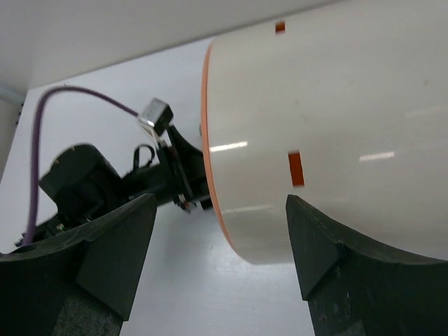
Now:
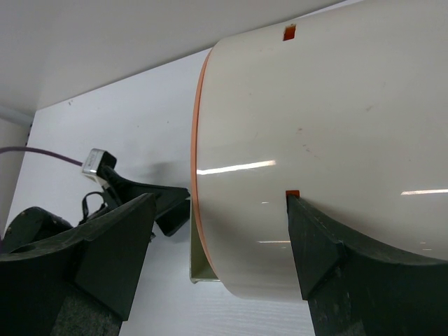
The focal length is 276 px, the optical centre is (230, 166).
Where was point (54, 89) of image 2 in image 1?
[51, 68]
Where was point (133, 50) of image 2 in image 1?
[136, 33]
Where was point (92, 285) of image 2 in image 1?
on the gripper
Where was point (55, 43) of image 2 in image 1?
[58, 20]
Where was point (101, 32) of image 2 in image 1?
[106, 13]
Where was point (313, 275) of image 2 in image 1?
on the gripper
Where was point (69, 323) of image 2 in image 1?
on the gripper
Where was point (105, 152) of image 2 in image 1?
moved
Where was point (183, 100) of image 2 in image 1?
[184, 85]
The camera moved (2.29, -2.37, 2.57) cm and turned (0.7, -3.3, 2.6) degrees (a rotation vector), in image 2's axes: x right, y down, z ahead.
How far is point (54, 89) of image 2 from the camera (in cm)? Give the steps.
In image 1: (51, 68)
Lens distortion: small
Without the rotation = (51, 68) rotated by (-0.7, 3.3, -2.6) degrees = (69, 83)
Disparity in x = 69 - 54 = 15 px
Pixels from centre = 69 - 230 = -161 px
Depth = (focal length · move right - pixels from centre · move ahead) / disparity = (276 · 2.29 - (-161) · 2.57) / 15 = (632.04 - (-413.77)) / 15 = 1045.81 / 15 = 69.7 cm
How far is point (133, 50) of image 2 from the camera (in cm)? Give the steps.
In image 1: (136, 33)
Lens distortion: small
Without the rotation = (136, 33) rotated by (-0.7, 3.3, -2.6) degrees = (148, 43)
Disparity in x = 148 - 133 = 15 px
Pixels from centre = 148 - 230 = -82 px
Depth = (focal length · move right - pixels from centre · move ahead) / disparity = (276 · 2.29 - (-82) · 2.57) / 15 = (632.04 - (-210.74)) / 15 = 842.78 / 15 = 56.2 cm
